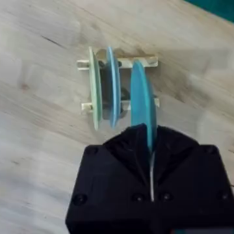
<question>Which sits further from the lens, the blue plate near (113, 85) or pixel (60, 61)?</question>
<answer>pixel (60, 61)</answer>
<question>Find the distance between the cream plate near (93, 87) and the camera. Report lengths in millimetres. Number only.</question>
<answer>294</answer>
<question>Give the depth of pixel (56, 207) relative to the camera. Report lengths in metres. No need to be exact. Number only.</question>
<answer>0.44</answer>
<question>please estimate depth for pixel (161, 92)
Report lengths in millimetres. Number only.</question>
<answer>398</answer>
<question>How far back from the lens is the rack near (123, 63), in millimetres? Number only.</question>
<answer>374</answer>
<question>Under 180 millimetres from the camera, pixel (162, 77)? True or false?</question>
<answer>False.</answer>
